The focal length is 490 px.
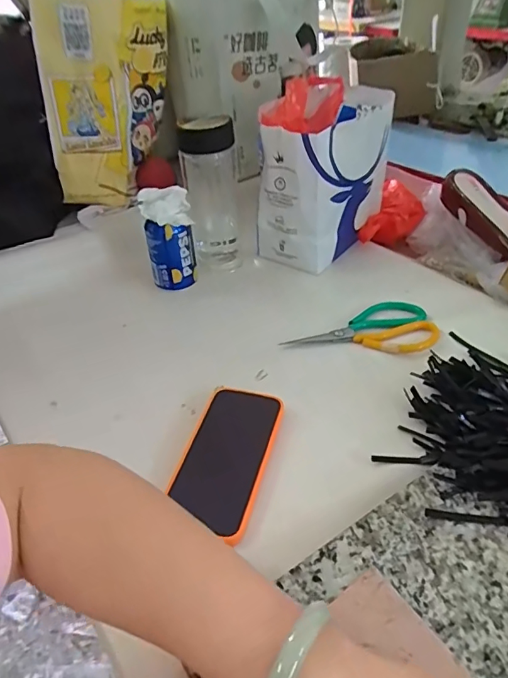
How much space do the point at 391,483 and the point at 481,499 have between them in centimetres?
7.4

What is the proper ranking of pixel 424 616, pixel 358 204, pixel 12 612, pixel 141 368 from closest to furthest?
pixel 424 616 → pixel 141 368 → pixel 358 204 → pixel 12 612

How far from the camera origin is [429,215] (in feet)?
2.680

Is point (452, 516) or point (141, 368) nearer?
point (452, 516)

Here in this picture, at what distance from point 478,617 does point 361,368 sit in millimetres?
280

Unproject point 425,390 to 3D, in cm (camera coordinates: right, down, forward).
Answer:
(18.7, 5.6, 52.8)

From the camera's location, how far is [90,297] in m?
0.696

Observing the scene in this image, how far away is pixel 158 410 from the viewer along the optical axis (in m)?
0.554

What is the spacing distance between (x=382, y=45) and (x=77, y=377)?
1.087 meters

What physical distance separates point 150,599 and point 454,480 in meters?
0.302

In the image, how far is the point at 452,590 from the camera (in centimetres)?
35.8

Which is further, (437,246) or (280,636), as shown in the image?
(437,246)

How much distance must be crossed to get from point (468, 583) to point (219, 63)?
831 mm

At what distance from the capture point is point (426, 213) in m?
0.822

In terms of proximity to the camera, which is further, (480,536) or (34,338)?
(34,338)

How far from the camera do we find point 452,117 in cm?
113.5

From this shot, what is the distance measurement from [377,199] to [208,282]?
1.051 ft

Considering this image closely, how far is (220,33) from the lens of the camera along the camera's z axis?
799 millimetres

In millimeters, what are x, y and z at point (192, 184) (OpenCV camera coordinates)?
(-92, -229, 719)

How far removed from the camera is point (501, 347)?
584 millimetres

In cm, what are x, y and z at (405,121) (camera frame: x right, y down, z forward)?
(36.6, -52.4, 117.1)

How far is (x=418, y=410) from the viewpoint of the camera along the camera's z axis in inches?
20.01

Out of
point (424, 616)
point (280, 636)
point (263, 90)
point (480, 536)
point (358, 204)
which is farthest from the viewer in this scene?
point (263, 90)
